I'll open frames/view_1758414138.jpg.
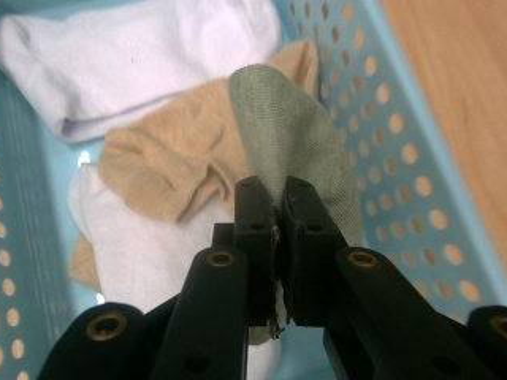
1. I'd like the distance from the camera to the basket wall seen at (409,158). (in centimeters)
Approx. 15.4 cm
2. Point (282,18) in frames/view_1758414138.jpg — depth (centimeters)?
Approx. 23.7 cm
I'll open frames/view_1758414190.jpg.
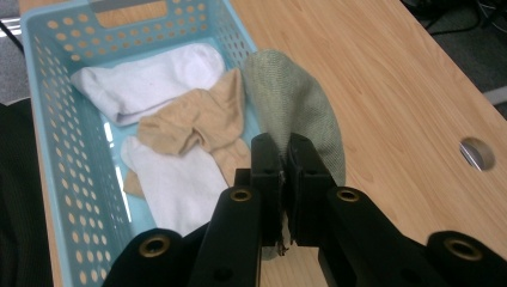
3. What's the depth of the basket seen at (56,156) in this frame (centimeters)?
Approx. 21.5 cm
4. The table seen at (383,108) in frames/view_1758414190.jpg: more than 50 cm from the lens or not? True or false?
False
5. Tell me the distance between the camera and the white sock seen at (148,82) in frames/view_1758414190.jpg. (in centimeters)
Approx. 32.4 cm
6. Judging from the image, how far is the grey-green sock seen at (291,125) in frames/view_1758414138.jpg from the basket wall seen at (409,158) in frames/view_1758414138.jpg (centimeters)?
Approx. 8.3 cm
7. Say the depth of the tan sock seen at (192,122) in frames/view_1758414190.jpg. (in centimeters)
Approx. 30.3 cm
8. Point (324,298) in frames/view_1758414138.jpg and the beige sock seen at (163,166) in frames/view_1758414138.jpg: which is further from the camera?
The beige sock seen at (163,166) in frames/view_1758414138.jpg
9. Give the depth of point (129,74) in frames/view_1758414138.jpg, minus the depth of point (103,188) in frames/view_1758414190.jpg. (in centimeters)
-6.5 cm
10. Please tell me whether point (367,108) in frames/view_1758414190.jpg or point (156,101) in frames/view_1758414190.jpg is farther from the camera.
Point (367,108) in frames/view_1758414190.jpg
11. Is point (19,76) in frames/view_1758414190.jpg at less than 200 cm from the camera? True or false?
True
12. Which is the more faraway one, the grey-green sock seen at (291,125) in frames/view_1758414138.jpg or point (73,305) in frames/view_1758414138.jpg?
Point (73,305) in frames/view_1758414138.jpg
